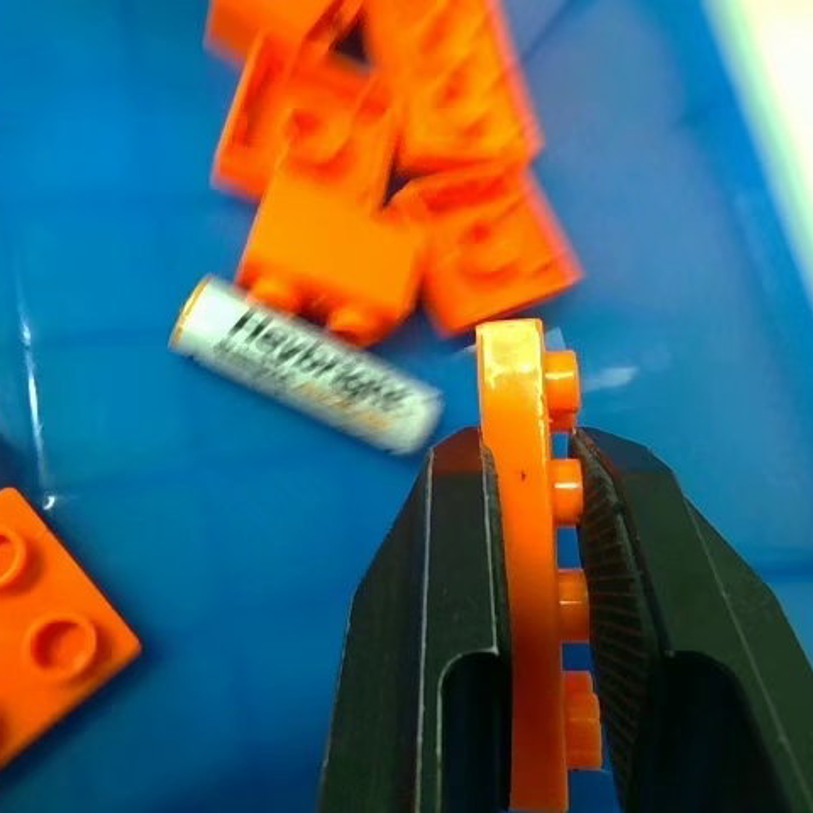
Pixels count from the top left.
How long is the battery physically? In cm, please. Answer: Around 5.1 cm.
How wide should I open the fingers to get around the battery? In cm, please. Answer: Around 1.5 cm.
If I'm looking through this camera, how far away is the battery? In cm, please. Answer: Around 11.9 cm.
